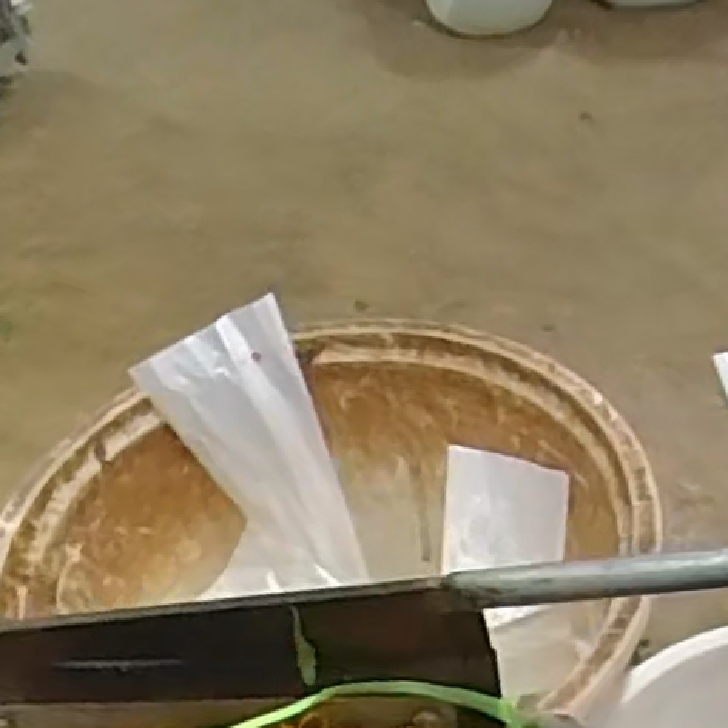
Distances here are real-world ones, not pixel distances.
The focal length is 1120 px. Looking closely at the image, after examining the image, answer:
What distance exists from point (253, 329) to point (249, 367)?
0.054 m

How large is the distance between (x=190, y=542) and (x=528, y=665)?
19.76 inches

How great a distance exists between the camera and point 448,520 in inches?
61.87

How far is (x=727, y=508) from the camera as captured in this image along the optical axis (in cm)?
192.9

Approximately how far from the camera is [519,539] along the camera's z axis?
1514mm

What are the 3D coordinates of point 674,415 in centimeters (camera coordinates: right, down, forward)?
(65.3, 10.9, 230.8)

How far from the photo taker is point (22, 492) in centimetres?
137.6

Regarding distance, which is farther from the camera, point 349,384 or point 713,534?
point 713,534

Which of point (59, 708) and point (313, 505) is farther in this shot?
point (313, 505)

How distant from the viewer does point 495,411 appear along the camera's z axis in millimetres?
1478

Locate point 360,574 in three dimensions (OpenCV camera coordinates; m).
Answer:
(-0.005, 0.300, 1.588)

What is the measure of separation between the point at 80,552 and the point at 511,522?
56.2 centimetres

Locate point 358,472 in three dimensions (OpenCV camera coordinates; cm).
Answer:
(-0.7, 15.6, 159.9)

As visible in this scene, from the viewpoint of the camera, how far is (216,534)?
1579 millimetres

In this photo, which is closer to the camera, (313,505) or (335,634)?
(335,634)

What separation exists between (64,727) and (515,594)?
352 millimetres

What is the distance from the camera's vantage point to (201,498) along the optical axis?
1.573 m

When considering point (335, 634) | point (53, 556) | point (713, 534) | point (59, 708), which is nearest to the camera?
point (335, 634)

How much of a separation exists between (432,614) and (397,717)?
89 mm

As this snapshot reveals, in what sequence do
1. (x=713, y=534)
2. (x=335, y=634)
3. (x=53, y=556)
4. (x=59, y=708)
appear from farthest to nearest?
(x=713, y=534) > (x=53, y=556) > (x=59, y=708) > (x=335, y=634)

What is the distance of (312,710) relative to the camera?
75.0 centimetres

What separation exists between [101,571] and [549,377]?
0.622 m

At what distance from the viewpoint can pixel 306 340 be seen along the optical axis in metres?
1.562
